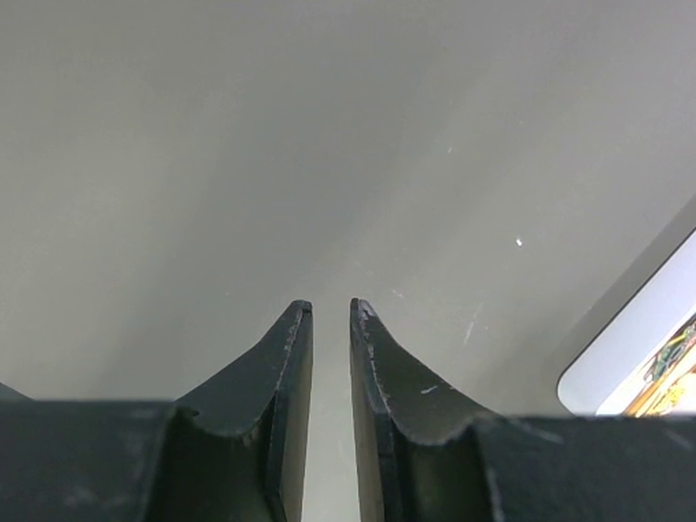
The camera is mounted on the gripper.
What's the depth of pixel (237, 118) in this frame?
[1] 25.3 centimetres
[2] 17.0 centimetres
[3] 37.8 centimetres
[4] 11.4 centimetres
=> [1] 25.3 centimetres
Who is nearer to the camera, pixel (100, 108) or pixel (600, 349)?
[1] pixel (100, 108)
[2] pixel (600, 349)
=> [1] pixel (100, 108)
Tell me the distance from the viewpoint to pixel (434, 26).
[1] 109.5 centimetres
[2] 12.6 centimetres
[3] 25.9 centimetres
[4] 53.2 centimetres
=> [3] 25.9 centimetres
